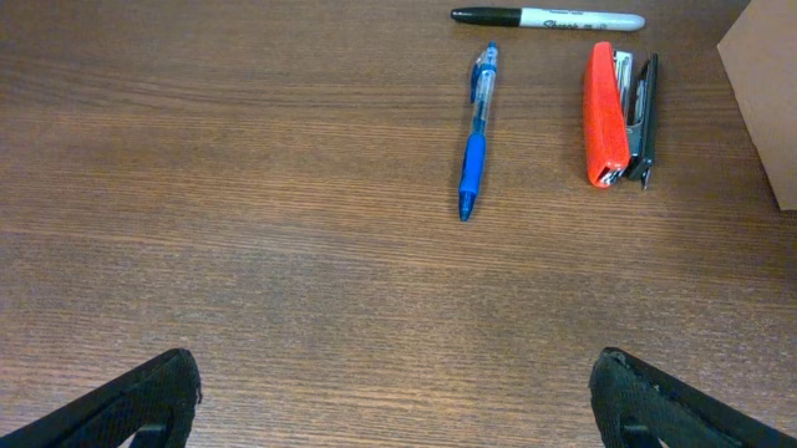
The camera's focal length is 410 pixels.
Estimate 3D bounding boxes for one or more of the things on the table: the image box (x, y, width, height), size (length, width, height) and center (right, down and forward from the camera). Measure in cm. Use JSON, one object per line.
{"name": "red stapler", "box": [583, 42, 75, 147], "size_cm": [10.1, 4.2, 2.2], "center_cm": [13.1, -6.6, 24.2]}

